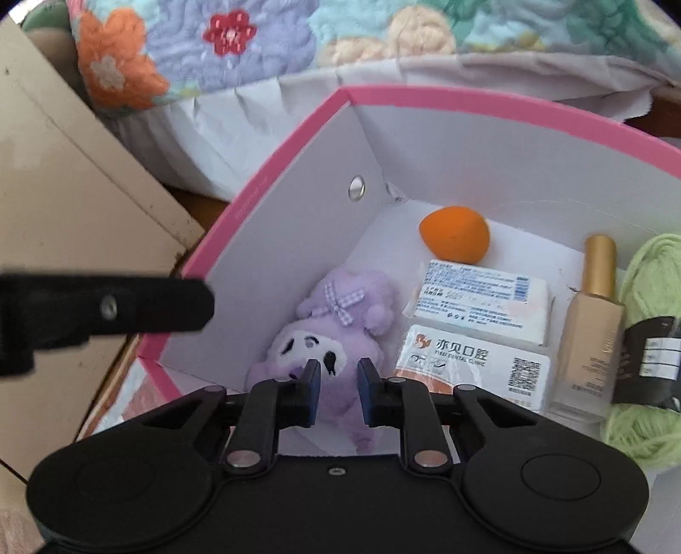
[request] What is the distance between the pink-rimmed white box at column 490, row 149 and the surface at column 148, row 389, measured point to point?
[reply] About 35.0 centimetres
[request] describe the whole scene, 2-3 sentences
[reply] A black two-finger gripper is in front of a pink-rimmed white box holding a purple plush toy, an orange makeup-style sponge, two small printed packs, a beige bottle with a gold cap and light green yarn. Behind the box is a colorful floral quilt over white fabric. A cream-colored panel is on the left.
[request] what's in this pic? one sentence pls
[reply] A black gripper is over a white box with a pink rim that holds a plush toy, an orange sponge, two small white packs, a gold-capped bottle and green yarn.
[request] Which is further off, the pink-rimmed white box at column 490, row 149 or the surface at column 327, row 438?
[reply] The surface at column 327, row 438
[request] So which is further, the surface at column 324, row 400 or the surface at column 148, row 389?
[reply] The surface at column 148, row 389
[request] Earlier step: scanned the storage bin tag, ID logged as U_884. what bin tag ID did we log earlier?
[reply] U_884
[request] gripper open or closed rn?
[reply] Open, with a narrow gap
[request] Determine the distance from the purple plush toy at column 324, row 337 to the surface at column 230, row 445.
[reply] About 12.2 centimetres
